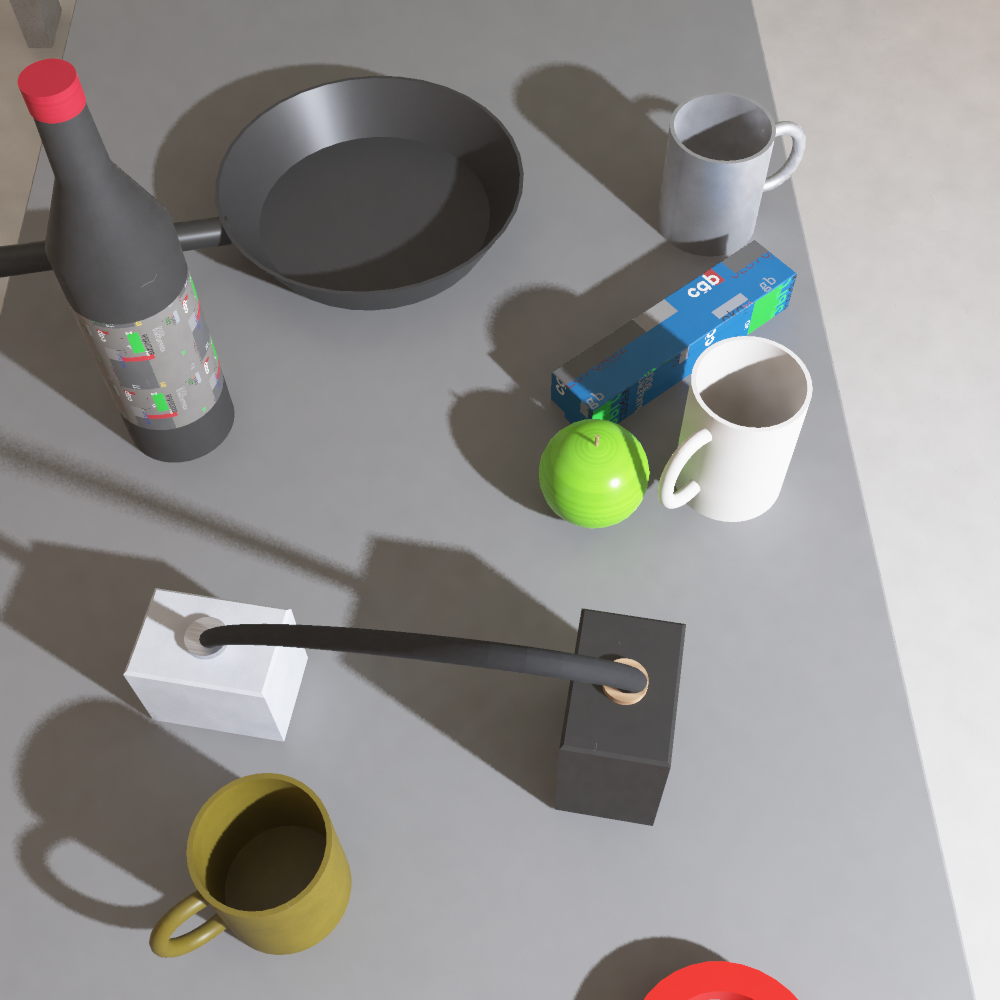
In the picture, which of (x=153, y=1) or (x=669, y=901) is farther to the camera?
(x=153, y=1)

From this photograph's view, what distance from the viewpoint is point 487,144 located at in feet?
3.277

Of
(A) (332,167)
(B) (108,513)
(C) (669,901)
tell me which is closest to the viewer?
(C) (669,901)

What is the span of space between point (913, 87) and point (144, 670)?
6.045 feet

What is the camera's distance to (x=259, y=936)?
65.4cm

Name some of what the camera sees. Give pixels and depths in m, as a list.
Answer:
- mug (718, 190): 0.909 m
- pan (357, 193): 1.004 m

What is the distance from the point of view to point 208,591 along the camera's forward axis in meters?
0.815

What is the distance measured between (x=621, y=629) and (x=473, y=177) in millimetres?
481

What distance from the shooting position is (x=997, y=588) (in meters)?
1.582

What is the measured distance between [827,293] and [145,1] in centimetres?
109.5

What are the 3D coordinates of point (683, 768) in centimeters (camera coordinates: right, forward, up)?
(11.1, 74.6, -16.3)

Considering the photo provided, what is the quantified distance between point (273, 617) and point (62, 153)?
28.2cm

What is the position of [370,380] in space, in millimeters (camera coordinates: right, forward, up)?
(-96, 907, 88)

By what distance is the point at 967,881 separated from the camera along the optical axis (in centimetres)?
138.5

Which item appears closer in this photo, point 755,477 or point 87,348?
point 755,477

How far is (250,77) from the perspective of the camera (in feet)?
3.569

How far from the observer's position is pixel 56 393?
90.4cm

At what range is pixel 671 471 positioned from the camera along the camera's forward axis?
76.7cm
